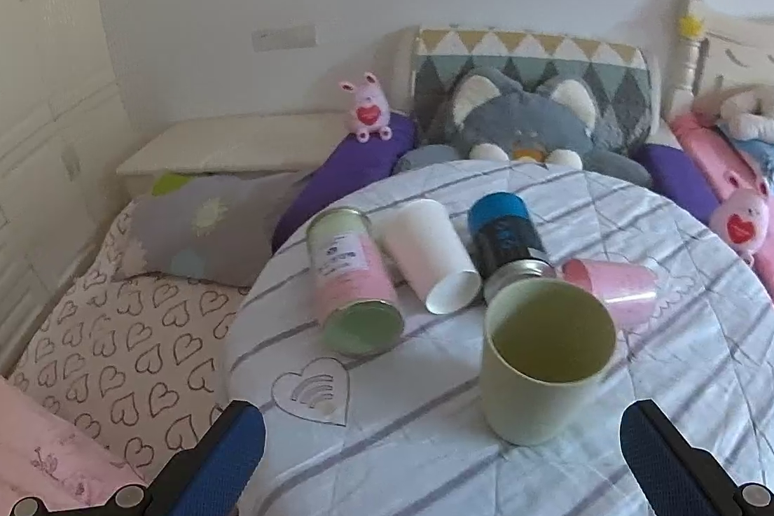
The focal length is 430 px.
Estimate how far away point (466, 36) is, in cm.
106.8
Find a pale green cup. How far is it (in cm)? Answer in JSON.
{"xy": [548, 332], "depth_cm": 27.4}
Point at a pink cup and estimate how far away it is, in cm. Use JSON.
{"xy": [622, 285], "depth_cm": 32.5}
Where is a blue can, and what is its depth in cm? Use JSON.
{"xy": [505, 238], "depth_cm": 36.6}
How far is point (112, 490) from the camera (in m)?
0.46
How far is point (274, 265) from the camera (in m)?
0.44
